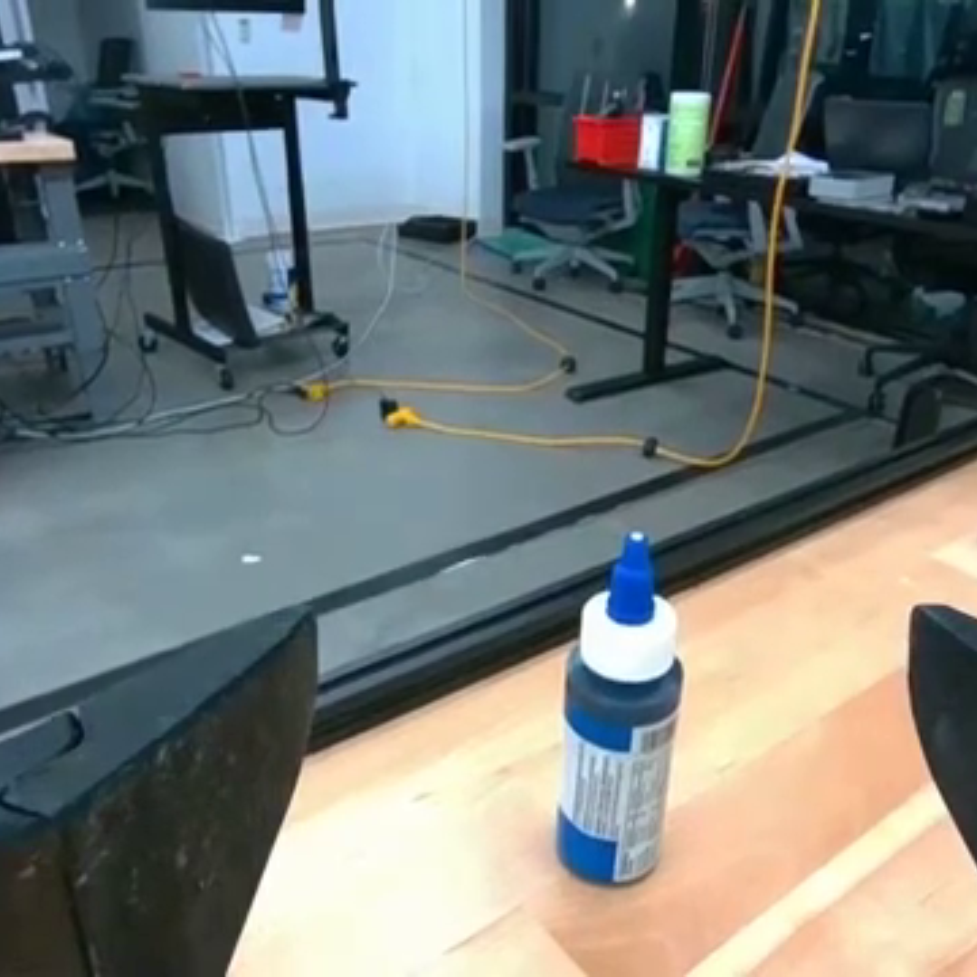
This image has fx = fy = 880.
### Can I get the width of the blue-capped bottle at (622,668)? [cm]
3.2 centimetres.

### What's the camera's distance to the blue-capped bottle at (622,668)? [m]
0.244 metres.

